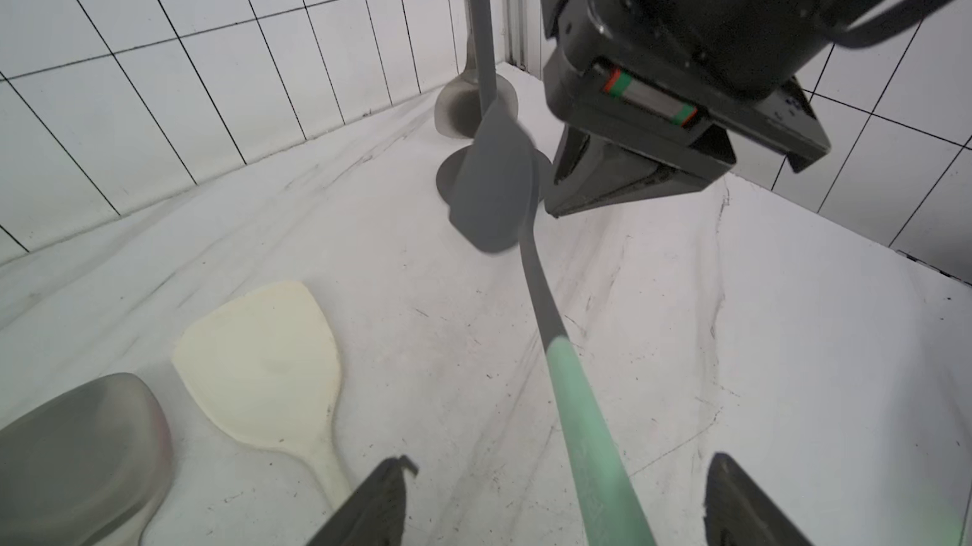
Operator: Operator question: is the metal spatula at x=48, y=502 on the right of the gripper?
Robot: No.
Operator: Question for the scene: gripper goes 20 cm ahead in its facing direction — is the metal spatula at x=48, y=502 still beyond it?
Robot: No.
